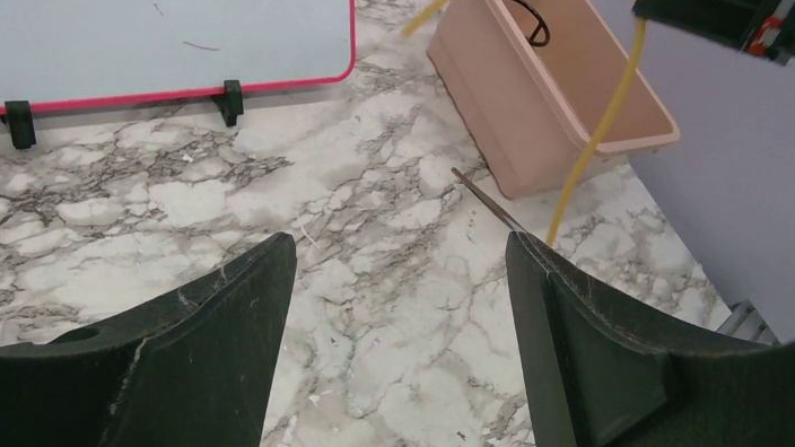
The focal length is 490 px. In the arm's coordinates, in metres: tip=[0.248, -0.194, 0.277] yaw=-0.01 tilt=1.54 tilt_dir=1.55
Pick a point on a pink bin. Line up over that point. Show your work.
Pink bin: pixel (530, 91)
Where the gripper would land: (226, 419)
Offset right in the picture ≈ 0.209 m
Offset up in the picture ≈ 0.314 m
Picture right, in the arm's axes = (cos(yaw), sin(yaw)) = (cos(-0.01), sin(-0.01)) = (1.000, -0.010)
Picture up, in the arm's axes = (-sin(yaw), cos(yaw)) = (0.010, 1.000)
Move = offset right × picture right + offset up × picture up = 0.209 × (1.000, -0.010) + 0.314 × (0.010, 1.000) = (0.212, 0.312) m
New position = tip + move = (0.248, -0.194) + (0.212, 0.312) = (0.460, 0.118) m
Length of the move = √(0.212² + 0.312²) = 0.377 m
Lined up before the move (within 0.02 m)? 0.377 ≥ 0.02, so no
